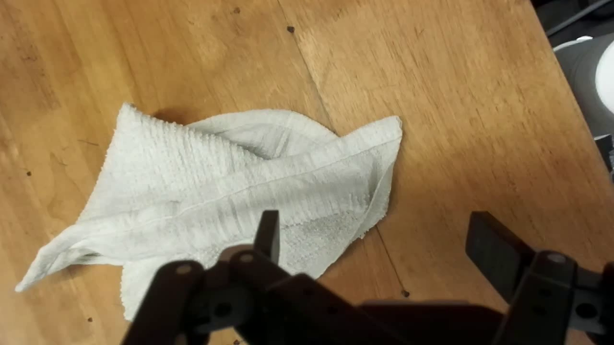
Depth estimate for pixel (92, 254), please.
33 centimetres
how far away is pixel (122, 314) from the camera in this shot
34 centimetres
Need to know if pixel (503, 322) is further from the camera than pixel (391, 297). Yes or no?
no
